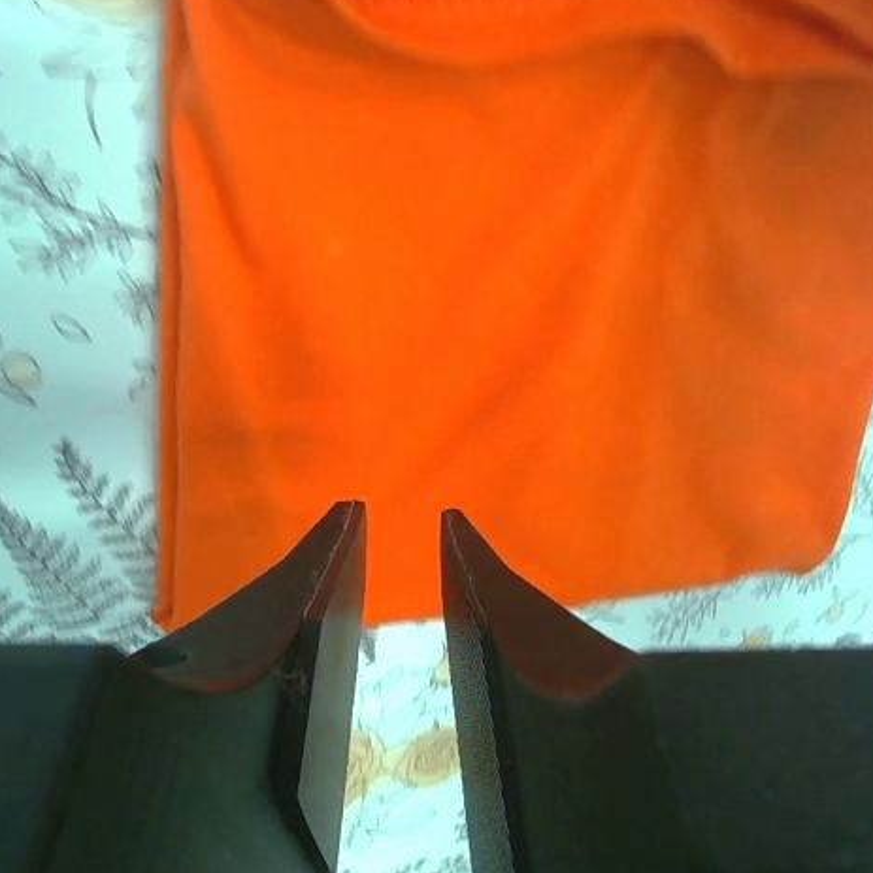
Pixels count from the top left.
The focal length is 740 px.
How far past the fingertips, in the pointing direction, is the orange cloth seen at (545, 255)? Tell me briefly.
Answer: Close to 0.075 meters.
right of the claw: the orange cloth seen at (545, 255)?
Answer: Yes
